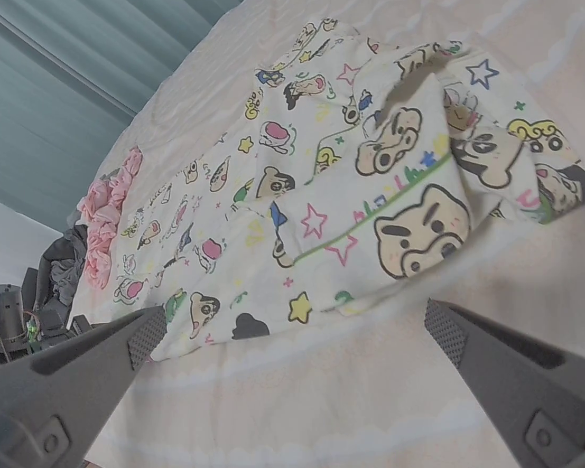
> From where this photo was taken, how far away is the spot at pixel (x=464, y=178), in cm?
Roughly 12.8cm.
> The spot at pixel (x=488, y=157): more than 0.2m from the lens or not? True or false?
false
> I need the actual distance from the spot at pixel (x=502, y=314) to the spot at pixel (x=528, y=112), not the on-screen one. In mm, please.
The distance is about 127mm.
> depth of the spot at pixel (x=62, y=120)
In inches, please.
Roughly 53.7in.
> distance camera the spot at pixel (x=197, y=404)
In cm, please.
Estimated at 24.2cm.
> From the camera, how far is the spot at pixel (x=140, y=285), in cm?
About 37.5cm from the camera.
